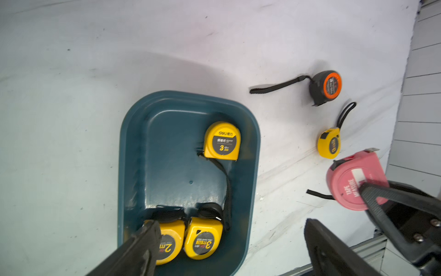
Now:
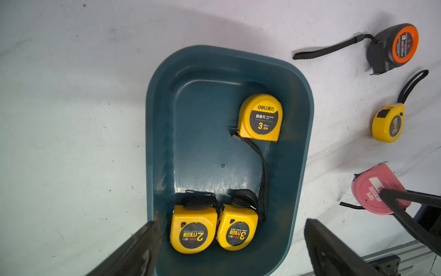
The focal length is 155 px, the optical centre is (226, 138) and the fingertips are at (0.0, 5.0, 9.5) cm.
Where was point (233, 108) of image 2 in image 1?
[199, 133]
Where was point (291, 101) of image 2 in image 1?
[246, 128]
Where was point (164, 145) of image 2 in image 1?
[136, 166]
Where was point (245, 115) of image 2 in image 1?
[208, 139]
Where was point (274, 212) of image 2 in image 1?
[237, 222]
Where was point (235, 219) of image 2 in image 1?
[201, 230]
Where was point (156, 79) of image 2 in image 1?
[129, 116]
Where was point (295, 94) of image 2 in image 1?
[247, 124]
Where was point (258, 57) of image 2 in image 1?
[216, 99]
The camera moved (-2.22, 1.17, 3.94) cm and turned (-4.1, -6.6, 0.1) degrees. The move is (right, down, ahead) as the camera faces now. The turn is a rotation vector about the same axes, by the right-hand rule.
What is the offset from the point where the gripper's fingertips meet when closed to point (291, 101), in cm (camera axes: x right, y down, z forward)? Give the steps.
In image 1: (246, 128)
Lens distortion: small
With the camera's turn undone = (246, 128) rotated by (4.1, 6.6, -0.1) degrees = (265, 116)
Shift in x = 265 − 291 = -26 px
Pixels from centre = 265 − 226 = 39 px
Depth = (focal length × move right − pixels from centre × move ahead) / shift = (155 × (-2.22) − 39 × 3.94) / (-26) = (-344.1 − 153.66) / (-26) = -497.76 / (-26) = 19.1 cm
Right of the camera ≈ 8.0 cm
Down from the camera ≈ -4.3 cm
From the fingertips = (right, down, depth) − fingertips = (8.0, -4.3, 19.1) − (0.0, 5.0, 9.5) = (8.0, -9.3, 9.6) cm
Between the fingers? no
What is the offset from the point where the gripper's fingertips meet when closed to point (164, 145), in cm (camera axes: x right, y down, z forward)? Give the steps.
In image 1: (136, 166)
Lens distortion: small
With the camera's turn undone = (136, 166) rotated by (4.1, 6.6, -0.1) degrees = (159, 154)
Shift in y = 154 − 145 = 9 px, too small to triangulate
Depth by eye ≈ 17.0 cm
Right of the camera = (x − centre x) × depth / focal length = (164 − 226) × 17.0 / 155 = -6.8 cm
Down from the camera = (y − centre y) × depth / focal length = (145 − 138) × 17.0 / 155 = 0.8 cm
From the fingertips = (right, down, depth) − fingertips = (-6.8, 0.8, 17.0) − (0.0, 5.0, 9.5) = (-6.8, -4.2, 7.5) cm
Between the fingers? no
